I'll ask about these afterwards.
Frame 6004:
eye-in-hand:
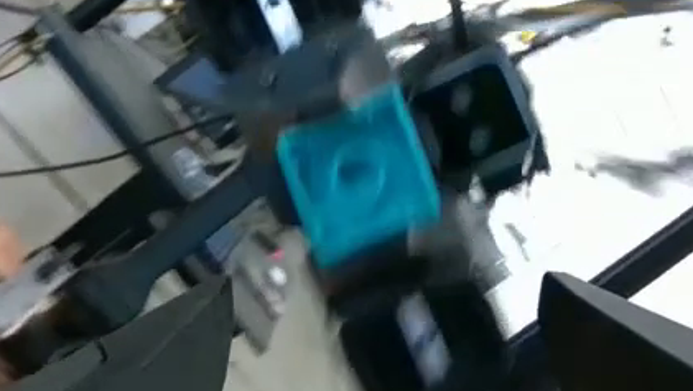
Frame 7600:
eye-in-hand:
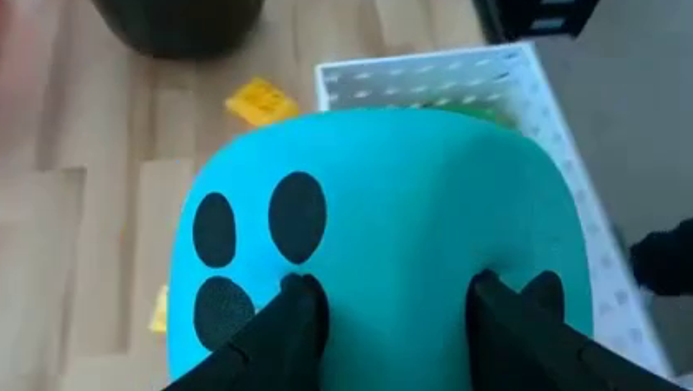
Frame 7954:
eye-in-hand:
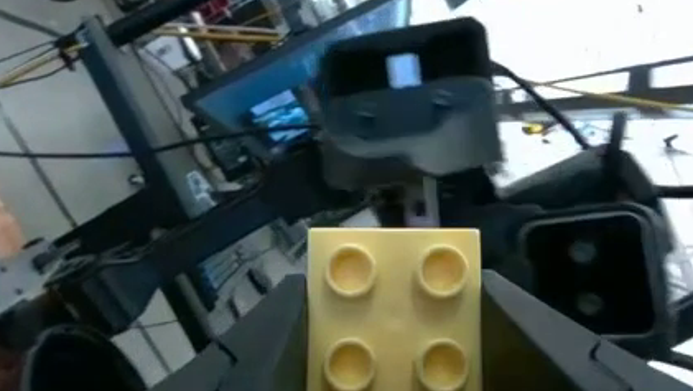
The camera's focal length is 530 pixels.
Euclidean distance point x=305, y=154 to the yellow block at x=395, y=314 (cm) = 46.3
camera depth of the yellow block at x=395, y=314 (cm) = 9.6
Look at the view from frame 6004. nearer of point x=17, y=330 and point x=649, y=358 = point x=649, y=358
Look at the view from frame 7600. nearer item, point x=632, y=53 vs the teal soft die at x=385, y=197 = teal soft die at x=385, y=197
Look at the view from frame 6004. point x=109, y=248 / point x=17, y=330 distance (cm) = 40.2
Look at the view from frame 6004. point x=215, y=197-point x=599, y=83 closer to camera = point x=215, y=197
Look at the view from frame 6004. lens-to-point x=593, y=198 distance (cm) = 324.0
